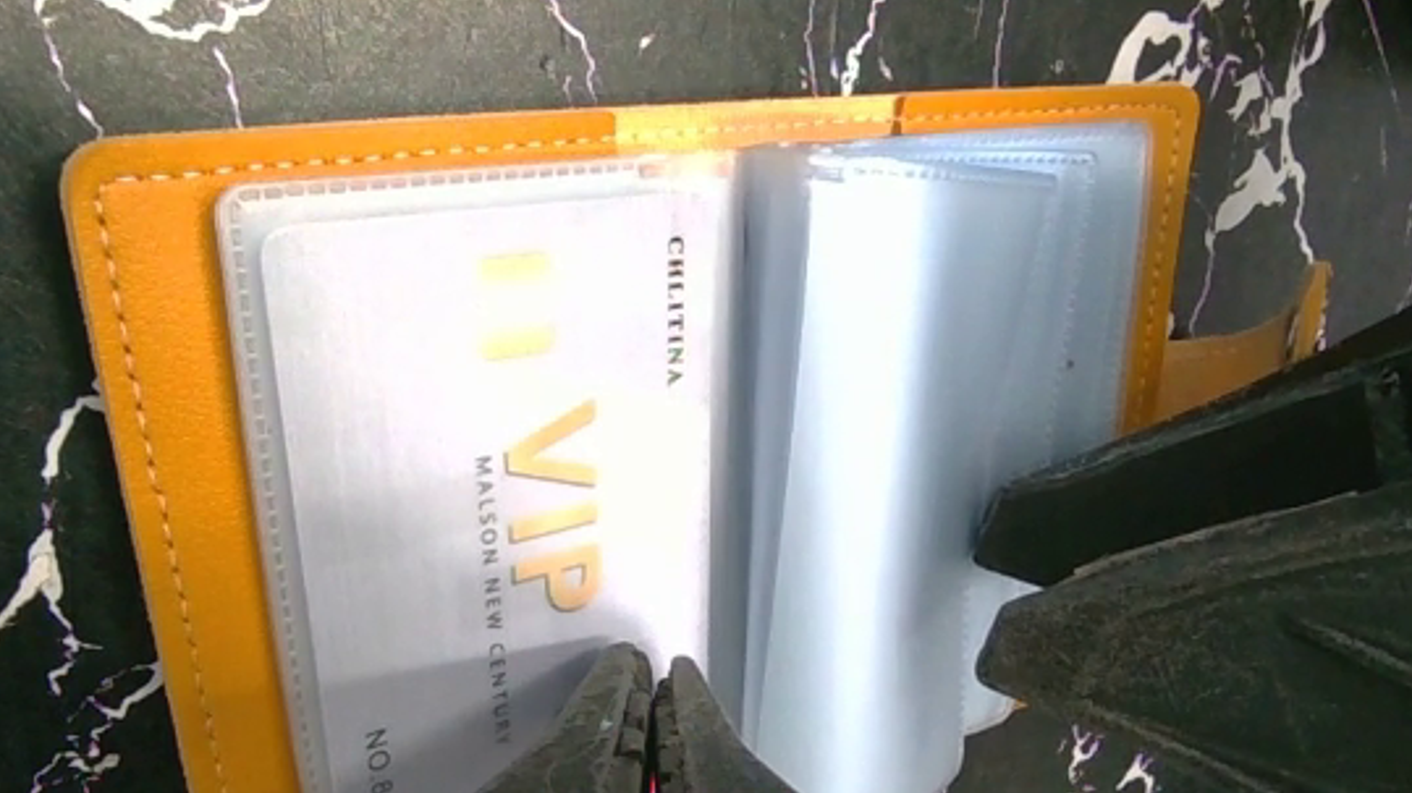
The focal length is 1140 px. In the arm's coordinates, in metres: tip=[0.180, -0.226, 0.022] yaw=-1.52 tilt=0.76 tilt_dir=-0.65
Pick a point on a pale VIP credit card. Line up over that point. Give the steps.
Pale VIP credit card: pixel (480, 341)
Going straight down, the gripper lands at: (615, 653)
Offset right in the image ≈ -0.021 m
Offset up in the image ≈ 0.045 m
Image right, in the arm's axes = (cos(yaw), sin(yaw)) = (cos(-1.52), sin(-1.52)) = (0.051, -0.999)
Image up, in the arm's axes = (-sin(yaw), cos(yaw)) = (0.999, 0.051)
Move = offset right * image right + offset up * image up = -0.021 * (0.051, -0.999) + 0.045 * (0.999, 0.051) = (0.044, 0.023) m
New position = tip + move = (0.180, -0.226) + (0.044, 0.023) = (0.224, -0.203) m
Length of the move = sqrt(0.044^2 + 0.023^2) = 0.050 m
Lined up before the move (within 0.02 m)? 0.050 >= 0.02, so no
